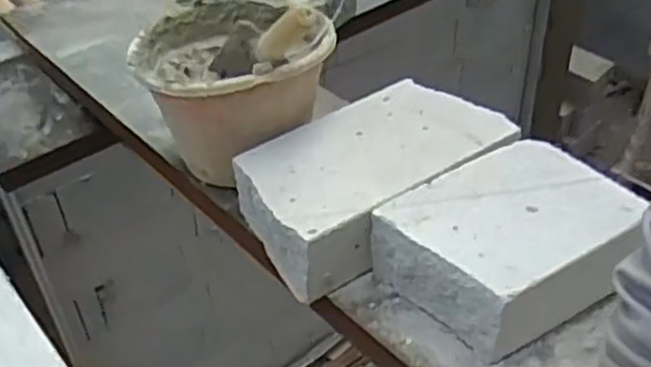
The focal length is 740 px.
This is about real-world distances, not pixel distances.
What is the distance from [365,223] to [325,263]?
0.066 metres

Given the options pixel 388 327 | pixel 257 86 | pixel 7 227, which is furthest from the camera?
pixel 7 227

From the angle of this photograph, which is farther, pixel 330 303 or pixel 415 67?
pixel 415 67

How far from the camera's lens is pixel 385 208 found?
869mm

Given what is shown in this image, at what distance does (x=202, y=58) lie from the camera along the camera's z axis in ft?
3.617

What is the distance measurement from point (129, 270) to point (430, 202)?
1.666 meters

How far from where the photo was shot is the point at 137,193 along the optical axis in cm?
215.8

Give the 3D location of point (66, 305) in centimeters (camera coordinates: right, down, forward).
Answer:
(-80.0, 37.6, 224.4)

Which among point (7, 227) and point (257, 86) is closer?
point (257, 86)

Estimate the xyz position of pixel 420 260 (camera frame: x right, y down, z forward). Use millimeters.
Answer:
(107, 86, 828)

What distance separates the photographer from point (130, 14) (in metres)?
1.560

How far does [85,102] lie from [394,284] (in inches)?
30.22

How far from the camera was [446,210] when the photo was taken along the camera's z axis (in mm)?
854

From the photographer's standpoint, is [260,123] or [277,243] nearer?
[277,243]

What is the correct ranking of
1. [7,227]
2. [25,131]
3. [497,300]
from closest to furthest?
[497,300], [25,131], [7,227]

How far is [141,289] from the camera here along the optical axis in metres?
2.390

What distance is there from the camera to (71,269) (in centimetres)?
217.7

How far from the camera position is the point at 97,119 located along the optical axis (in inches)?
54.16

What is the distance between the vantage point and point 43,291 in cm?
212.3

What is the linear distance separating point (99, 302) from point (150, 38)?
1454 millimetres

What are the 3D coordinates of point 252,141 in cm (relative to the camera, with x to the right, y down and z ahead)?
(-10.1, -5.8, 102.1)

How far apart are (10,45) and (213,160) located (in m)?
0.963

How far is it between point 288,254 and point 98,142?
660 millimetres
